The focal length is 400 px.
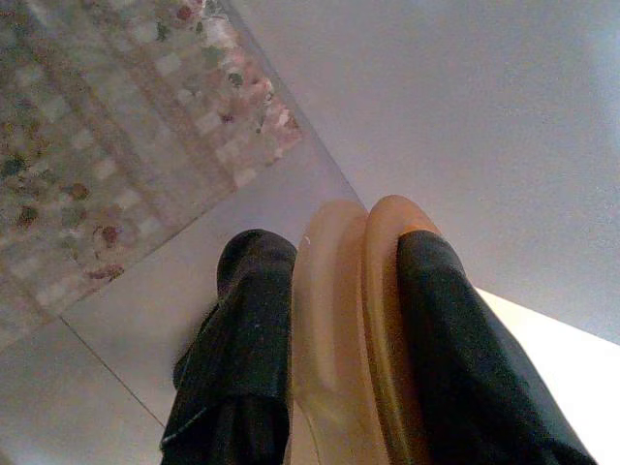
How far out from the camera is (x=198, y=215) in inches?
25.55

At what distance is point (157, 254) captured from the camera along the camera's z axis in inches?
25.14

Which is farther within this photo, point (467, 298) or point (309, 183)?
point (309, 183)

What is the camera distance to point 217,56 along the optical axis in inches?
24.61

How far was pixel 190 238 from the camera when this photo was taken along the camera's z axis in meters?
0.648

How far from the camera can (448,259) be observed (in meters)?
0.074

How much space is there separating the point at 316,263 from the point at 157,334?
64.8 centimetres

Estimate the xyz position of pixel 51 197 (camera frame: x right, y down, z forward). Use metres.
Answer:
(-0.393, -0.055, 0.590)

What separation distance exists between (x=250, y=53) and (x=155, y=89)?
161mm

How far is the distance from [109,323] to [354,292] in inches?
26.14

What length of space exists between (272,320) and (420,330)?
0.077ft

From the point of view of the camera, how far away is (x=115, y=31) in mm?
584

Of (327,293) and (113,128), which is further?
(113,128)

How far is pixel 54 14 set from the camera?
22.13 inches

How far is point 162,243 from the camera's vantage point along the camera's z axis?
63.9 cm

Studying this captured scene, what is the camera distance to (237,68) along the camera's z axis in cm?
63.5

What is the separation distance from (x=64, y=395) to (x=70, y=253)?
0.759 feet

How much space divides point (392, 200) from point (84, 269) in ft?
2.125

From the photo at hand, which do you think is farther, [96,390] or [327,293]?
[96,390]

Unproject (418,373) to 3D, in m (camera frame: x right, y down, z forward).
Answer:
(0.016, 0.022, 0.061)

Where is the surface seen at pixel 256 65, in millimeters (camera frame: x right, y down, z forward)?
(-93, -274, 642)
